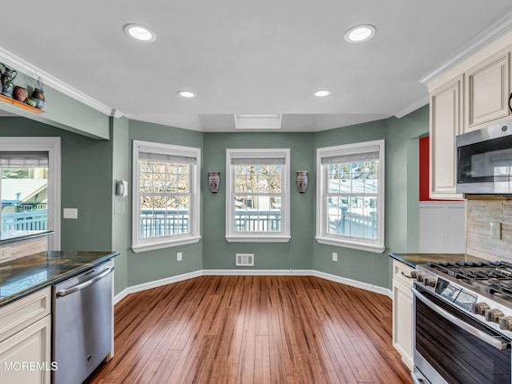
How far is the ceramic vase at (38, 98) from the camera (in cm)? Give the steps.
Edges: (37, 88), (37, 108)
True size ≈ 16.3 cm
Apparent size = 108 − 88 = 20 px
Focal length ≈ 270 px
Distance = focal length × true size ÷ apparent size = 270 × 16.3 ÷ 20 = 220.1 cm
